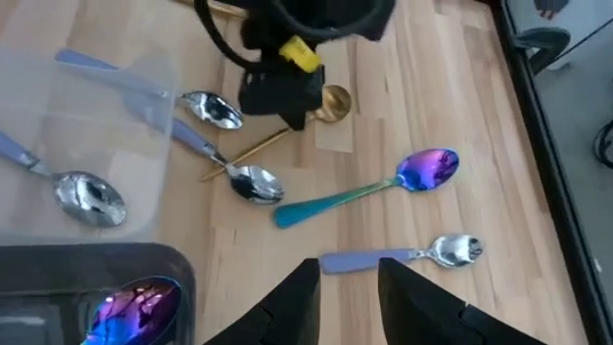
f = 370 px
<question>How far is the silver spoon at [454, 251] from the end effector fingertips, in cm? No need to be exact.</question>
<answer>27 cm.</answer>
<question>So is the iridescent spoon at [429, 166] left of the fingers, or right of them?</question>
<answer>It's right for the iridescent spoon at [429, 166].</answer>
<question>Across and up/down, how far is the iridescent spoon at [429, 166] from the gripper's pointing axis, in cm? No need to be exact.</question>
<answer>It's 10 cm to the right and 4 cm down.</answer>
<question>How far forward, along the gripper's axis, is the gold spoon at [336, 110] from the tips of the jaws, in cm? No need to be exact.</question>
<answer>I'd say 31 cm.</answer>
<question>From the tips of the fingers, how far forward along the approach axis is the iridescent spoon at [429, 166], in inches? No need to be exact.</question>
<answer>Roughly 10 in.</answer>
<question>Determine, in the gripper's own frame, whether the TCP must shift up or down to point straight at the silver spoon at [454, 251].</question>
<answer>For pointing at the silver spoon at [454, 251], the required vertical shift in the gripper frame is down.</answer>
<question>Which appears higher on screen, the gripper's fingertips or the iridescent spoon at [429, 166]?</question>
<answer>In the picture, the iridescent spoon at [429, 166] appears higher than the gripper's fingertips.</answer>
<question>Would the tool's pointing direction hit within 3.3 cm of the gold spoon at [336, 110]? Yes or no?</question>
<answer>yes</answer>
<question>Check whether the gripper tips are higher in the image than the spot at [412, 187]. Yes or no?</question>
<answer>No.</answer>
